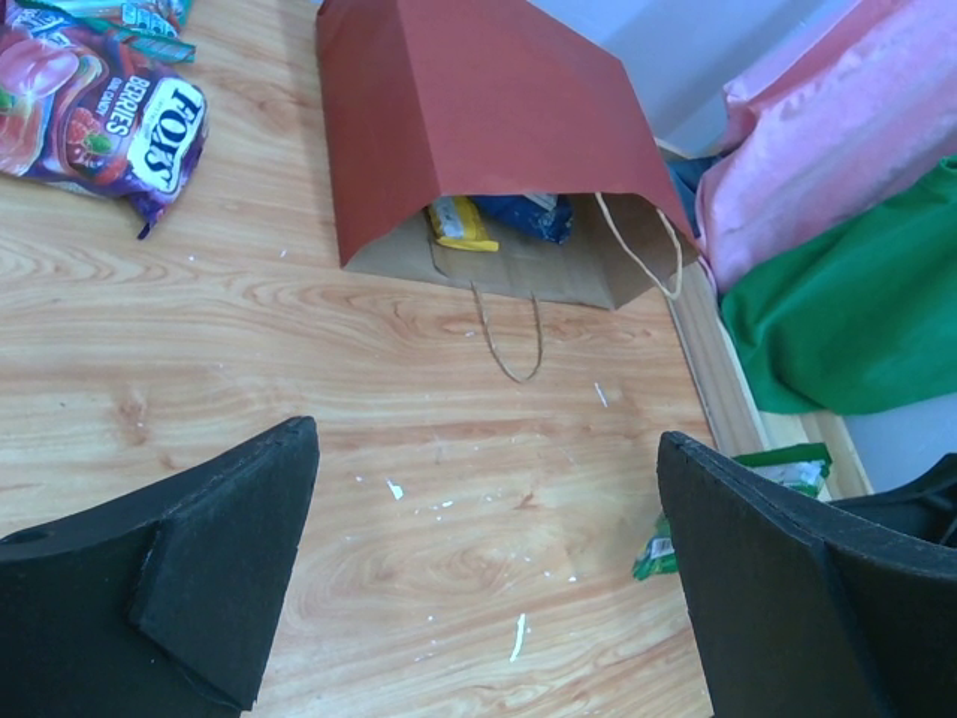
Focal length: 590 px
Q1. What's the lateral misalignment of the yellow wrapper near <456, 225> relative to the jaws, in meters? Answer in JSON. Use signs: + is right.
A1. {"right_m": -0.035}

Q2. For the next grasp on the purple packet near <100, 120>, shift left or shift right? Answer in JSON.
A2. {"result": "left"}

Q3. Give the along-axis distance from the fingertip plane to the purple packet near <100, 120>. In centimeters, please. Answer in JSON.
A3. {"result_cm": 24.3}

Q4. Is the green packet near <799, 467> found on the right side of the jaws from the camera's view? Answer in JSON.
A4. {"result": true}

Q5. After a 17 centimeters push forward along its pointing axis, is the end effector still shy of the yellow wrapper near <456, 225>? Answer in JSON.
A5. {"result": true}

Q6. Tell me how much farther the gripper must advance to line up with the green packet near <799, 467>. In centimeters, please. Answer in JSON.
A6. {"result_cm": 14.5}

